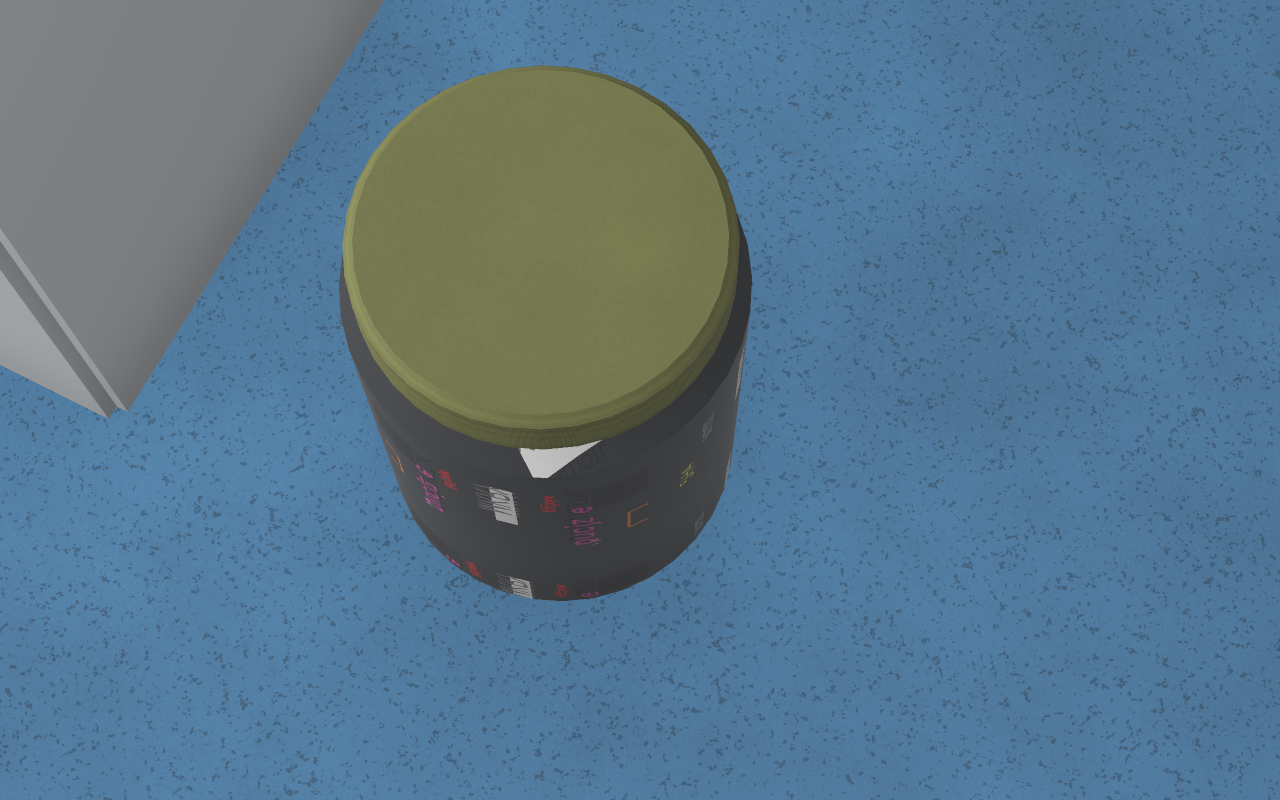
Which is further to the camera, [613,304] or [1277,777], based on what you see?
[1277,777]

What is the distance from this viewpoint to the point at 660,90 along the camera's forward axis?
51.3cm

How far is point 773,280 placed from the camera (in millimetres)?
496

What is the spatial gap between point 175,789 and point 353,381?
0.101 meters

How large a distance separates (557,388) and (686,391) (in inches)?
1.13

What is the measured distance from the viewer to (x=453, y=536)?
439 millimetres

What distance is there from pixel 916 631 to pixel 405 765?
0.383 ft

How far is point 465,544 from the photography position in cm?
43.8

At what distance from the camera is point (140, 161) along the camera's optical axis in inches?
17.01

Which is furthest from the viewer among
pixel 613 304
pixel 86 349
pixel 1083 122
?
pixel 1083 122

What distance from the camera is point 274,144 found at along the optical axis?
49.6 centimetres

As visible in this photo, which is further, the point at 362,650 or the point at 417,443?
the point at 362,650

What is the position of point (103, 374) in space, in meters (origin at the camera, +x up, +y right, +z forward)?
(0.006, -0.119, 0.463)

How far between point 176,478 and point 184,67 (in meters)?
0.100

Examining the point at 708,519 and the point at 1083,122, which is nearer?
the point at 708,519

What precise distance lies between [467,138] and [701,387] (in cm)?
6.2

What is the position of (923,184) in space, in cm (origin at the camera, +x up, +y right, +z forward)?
(5.2, 6.8, 50.4)

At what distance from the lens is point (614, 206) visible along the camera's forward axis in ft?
1.231

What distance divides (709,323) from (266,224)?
0.170m

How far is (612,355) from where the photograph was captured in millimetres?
365

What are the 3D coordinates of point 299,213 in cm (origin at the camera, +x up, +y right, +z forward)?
(4.5, -8.2, 50.2)

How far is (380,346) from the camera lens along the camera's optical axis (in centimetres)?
36.7

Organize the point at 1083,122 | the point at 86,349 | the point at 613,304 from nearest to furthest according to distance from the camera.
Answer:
the point at 613,304, the point at 86,349, the point at 1083,122
